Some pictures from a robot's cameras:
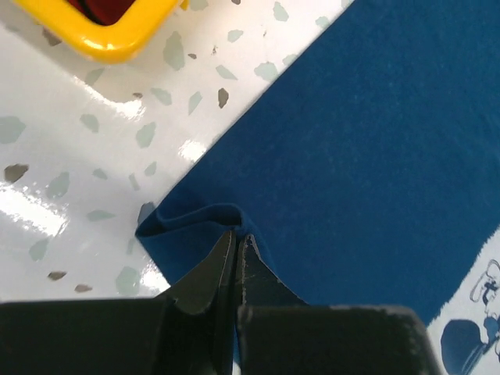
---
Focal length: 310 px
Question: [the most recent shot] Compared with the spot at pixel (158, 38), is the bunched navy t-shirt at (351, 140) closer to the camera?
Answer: No.

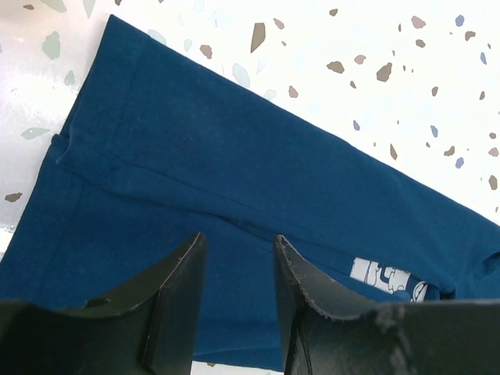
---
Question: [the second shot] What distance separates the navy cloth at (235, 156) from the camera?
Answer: 24.0 cm.

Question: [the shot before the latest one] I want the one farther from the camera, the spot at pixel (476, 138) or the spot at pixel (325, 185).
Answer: The spot at pixel (476, 138).

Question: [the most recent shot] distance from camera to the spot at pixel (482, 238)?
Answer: 35.2 cm.

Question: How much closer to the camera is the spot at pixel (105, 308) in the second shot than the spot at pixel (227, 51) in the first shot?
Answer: 13.4 cm.

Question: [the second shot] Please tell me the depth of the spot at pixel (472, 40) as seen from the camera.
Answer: 34.4 cm.

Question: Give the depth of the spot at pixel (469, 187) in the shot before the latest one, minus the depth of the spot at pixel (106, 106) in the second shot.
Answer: 8.5 cm.

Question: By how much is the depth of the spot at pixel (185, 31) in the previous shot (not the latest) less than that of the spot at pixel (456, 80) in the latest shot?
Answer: 15.1 cm.

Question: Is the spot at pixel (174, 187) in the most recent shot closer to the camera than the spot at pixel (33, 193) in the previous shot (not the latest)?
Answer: No.

